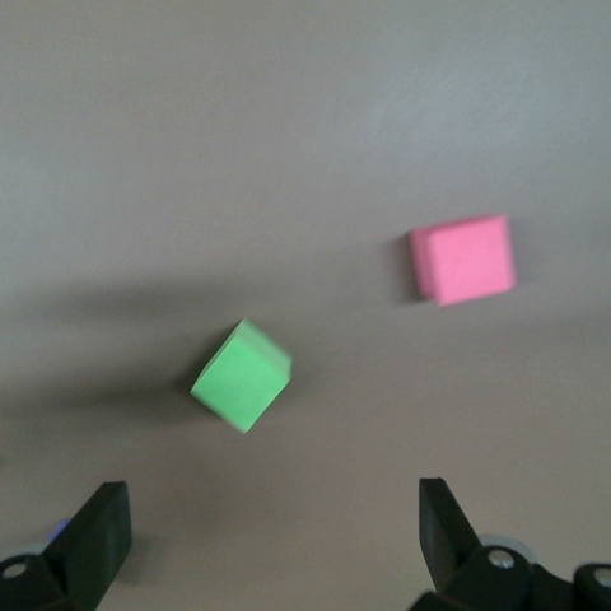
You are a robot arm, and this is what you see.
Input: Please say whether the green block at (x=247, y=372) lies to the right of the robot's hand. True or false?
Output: False.
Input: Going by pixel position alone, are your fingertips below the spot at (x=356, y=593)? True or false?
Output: False.
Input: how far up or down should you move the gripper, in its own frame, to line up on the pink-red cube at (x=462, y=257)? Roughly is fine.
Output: Up 0.07 metres.
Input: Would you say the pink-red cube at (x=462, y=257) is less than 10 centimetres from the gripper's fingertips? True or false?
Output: False.
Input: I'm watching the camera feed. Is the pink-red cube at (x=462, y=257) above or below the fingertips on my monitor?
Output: Above.
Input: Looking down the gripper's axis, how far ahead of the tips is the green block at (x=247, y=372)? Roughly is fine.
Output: 0.23 metres.
